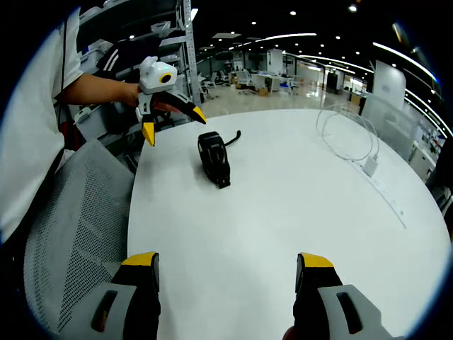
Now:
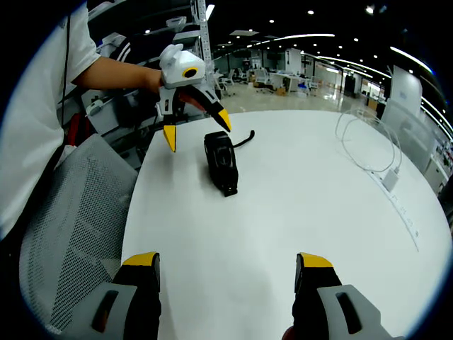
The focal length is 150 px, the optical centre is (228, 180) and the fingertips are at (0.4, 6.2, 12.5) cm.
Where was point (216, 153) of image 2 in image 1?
[210, 150]
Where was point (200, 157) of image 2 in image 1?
[193, 156]
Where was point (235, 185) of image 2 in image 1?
[228, 178]
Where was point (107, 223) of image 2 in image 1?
[109, 224]
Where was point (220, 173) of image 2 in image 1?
[214, 169]
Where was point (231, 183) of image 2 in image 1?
[225, 176]
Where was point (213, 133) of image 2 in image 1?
[206, 133]
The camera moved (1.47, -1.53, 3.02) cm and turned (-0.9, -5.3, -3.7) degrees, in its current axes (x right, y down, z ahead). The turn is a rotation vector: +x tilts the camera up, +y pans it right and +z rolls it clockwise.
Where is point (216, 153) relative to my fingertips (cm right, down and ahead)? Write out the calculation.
Same point in image 1: (210, 150)
Lens distortion: small
Corrected for the turn = (210, 150) rotated by (0.9, 5.3, 3.7) degrees = (226, 147)
Disparity in x = 226 - 216 = 10 px
Pixels from centre = 226 - 228 = -2 px
Depth = (focal length × move right - pixels from centre × move ahead) / disparity = (150 × 1.47 - (-2) × 3.02) / 10 = (220.5 - (-6.04)) / 10 = 226.54 / 10 = 22.7 cm
Right of the camera = (x - centre x) × depth / focal length = (216 - 228) × 22.7 / 150 = -1.8 cm
Down from the camera = (y - centre y) × depth / focal length = (153 - 180) × 22.7 / 150 = -4.1 cm
From the fingertips = (right, down, depth) - fingertips = (-1.8, -4.1, 22.7) - (0.4, 6.2, 12.5) = (-2.2, -10.3, 10.2) cm
Between the fingers? no
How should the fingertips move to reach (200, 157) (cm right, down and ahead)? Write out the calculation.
Same point in image 1: (193, 156)
Lens distortion: small
Corrected for the turn = (193, 156) rotated by (0.9, 5.3, 3.7) degrees = (209, 152)
Disparity in x = 209 - 200 = 9 px, too small to triangulate
Depth ≈ 34.9 cm
Right of the camera ≈ -6.7 cm
Down from the camera ≈ -5.5 cm
From the fingertips = (right, down, depth) - fingertips = (-6.7, -5.5, 34.9) - (0.4, 6.2, 12.5) = (-7.1, -11.7, 22.4) cm
Between the fingers? no
